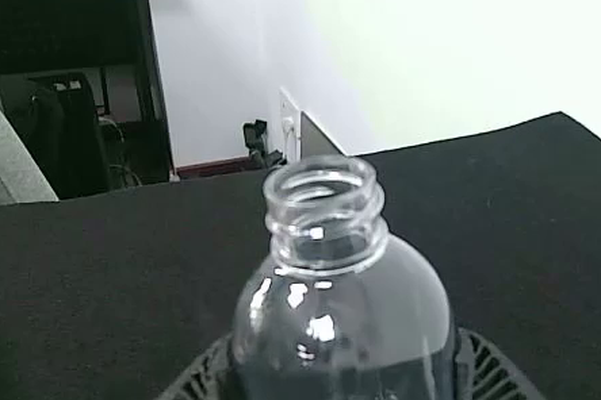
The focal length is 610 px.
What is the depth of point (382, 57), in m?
0.917
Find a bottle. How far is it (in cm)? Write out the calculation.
Position in the image: (345, 331)
Opposite edges: (235, 368), (453, 365)
Apparent span = √((453 - 235)² + (368 - 365)²) = 218 px
True span ≈ 4.2 cm
Depth = focal length · true span / apparent span = 610 · 4.2 / 218 = 11.8 cm
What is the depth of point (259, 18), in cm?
145.8
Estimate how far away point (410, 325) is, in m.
0.111
